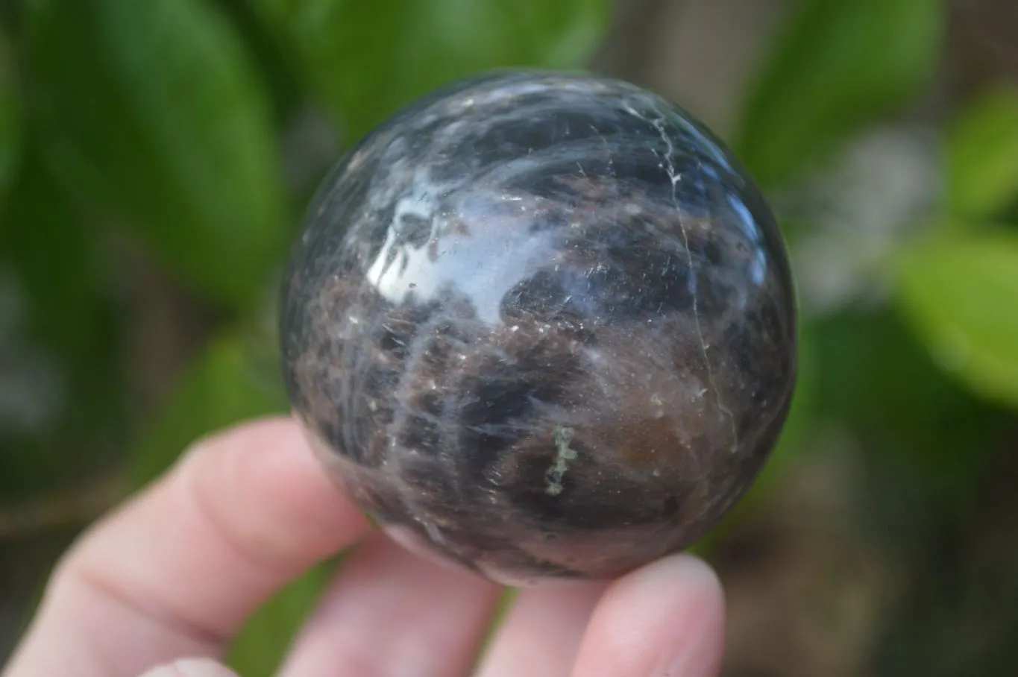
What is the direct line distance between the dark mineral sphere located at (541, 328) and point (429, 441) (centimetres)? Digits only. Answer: 1.9
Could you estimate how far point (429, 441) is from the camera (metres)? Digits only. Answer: 0.162
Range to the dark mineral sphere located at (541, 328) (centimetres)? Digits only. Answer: 15.6
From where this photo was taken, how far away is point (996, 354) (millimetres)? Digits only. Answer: 224
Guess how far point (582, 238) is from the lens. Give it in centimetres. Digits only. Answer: 15.8
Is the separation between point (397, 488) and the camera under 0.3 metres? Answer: Yes.
